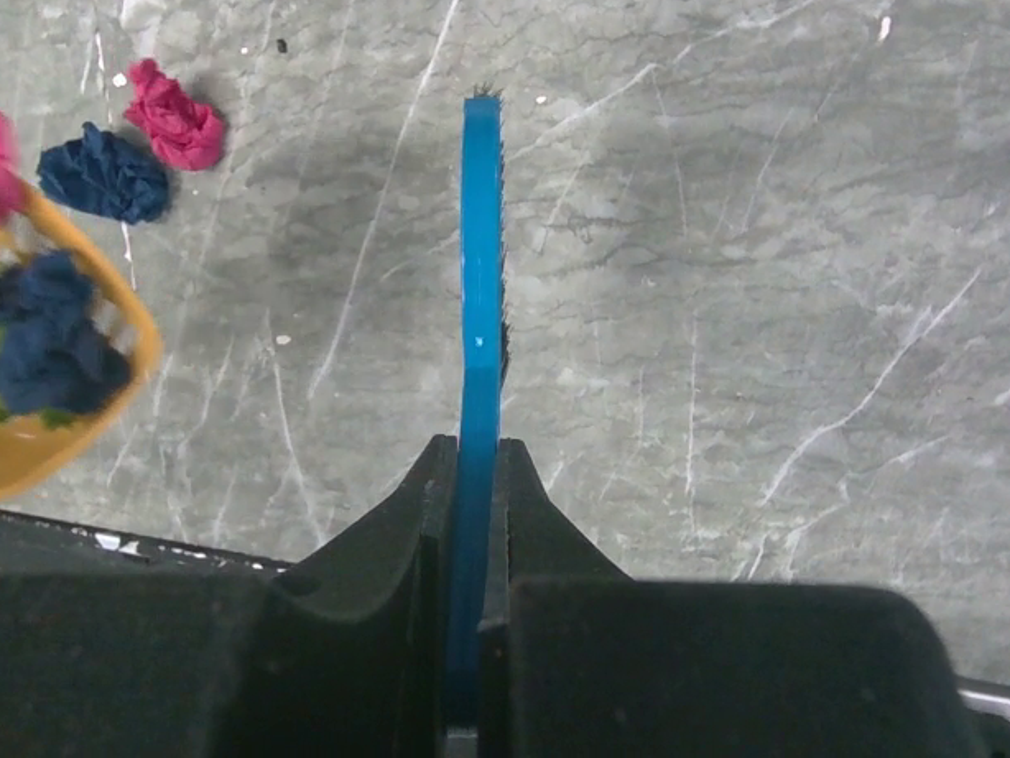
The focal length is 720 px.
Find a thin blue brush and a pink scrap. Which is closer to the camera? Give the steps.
Thin blue brush: pixel (482, 158), depth ≈ 16.2 cm
Pink scrap: pixel (183, 125), depth ≈ 32.1 cm
Depths: 16.2 < 32.1
Closer to the camera: thin blue brush
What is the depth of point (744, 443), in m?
0.322
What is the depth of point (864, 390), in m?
0.302
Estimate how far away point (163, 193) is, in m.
0.341
